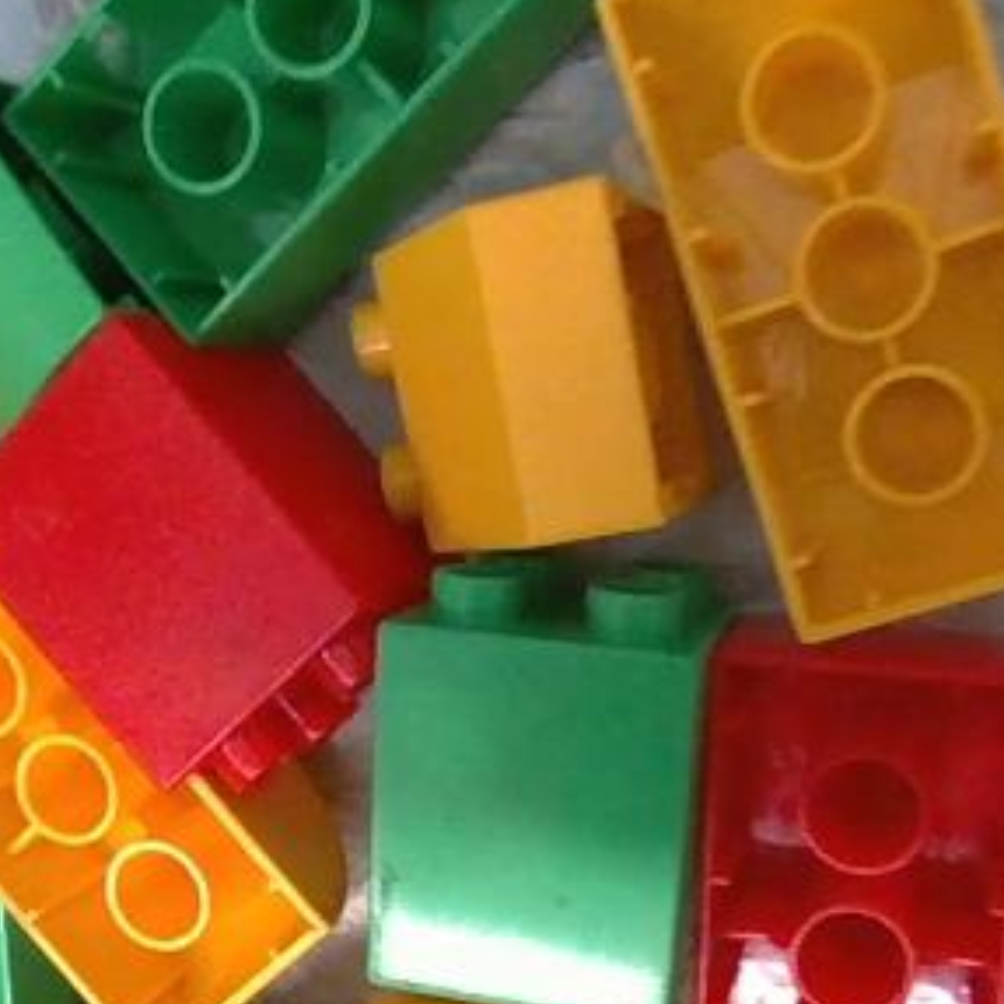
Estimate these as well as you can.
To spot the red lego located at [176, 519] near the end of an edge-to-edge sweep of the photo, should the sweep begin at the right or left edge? right
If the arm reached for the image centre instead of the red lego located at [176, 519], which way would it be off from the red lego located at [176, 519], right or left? right
